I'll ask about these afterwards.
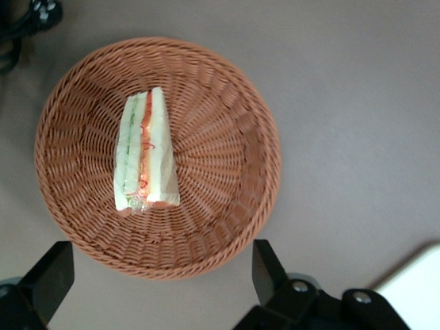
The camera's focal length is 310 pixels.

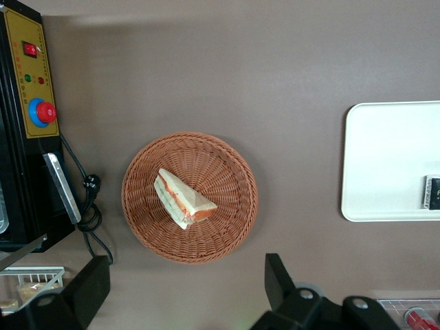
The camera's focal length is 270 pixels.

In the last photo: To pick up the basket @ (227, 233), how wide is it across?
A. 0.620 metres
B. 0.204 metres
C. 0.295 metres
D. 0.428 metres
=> C.
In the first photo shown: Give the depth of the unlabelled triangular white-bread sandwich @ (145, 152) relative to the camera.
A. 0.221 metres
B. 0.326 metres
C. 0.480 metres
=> B.
